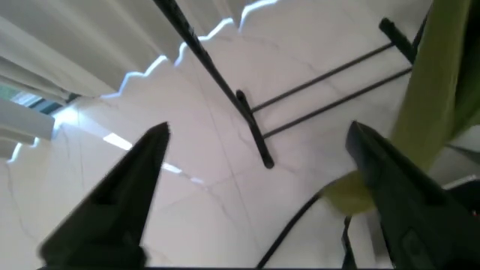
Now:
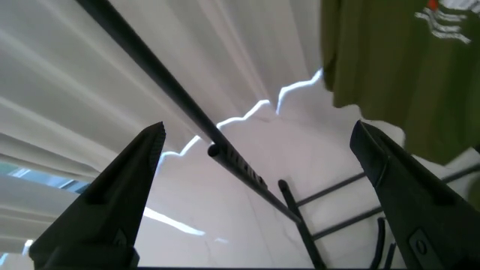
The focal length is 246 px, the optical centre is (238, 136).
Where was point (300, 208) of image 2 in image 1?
[254, 113]
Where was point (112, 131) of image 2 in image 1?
[71, 39]
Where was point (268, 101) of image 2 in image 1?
[231, 20]
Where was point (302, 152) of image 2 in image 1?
[260, 66]
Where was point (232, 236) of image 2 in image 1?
[193, 141]
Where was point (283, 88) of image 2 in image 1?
[246, 7]
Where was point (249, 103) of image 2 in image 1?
[213, 21]
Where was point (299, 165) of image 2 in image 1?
[257, 77]
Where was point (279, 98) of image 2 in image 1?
[242, 16]
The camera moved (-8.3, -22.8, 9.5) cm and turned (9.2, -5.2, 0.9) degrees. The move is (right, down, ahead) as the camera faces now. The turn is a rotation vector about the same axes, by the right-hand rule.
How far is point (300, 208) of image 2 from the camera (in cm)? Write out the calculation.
In image 1: (254, 113)
Lens distortion: small
Without the rotation = (254, 113) rotated by (-9.2, 5.2, -0.9) degrees = (277, 152)
Parallax in y = 152 − 208 = -56 px
Pixels from centre = 152 − 136 = 16 px
Depth = (focal length × move down − pixels from centre × move ahead) / parallax = (246 × (-22.8) − 16 × 9.5) / (-56) = (-5608.8 − 152) / (-56) = -5760.8 / (-56) = 102.9 cm
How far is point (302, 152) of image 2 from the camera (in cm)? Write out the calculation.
In image 1: (260, 66)
Lens distortion: small
Without the rotation = (260, 66) rotated by (-9.2, 5.2, -0.9) degrees = (281, 106)
Parallax in y = 106 − 152 = -46 px
Pixels from centre = 106 − 136 = -30 px
Depth = (focal length × move down − pixels from centre × move ahead) / parallax = (246 × (-22.8) − (-30) × 9.5) / (-46) = (-5608.8 − (-285)) / (-46) = -5323.8 / (-46) = 115.7 cm
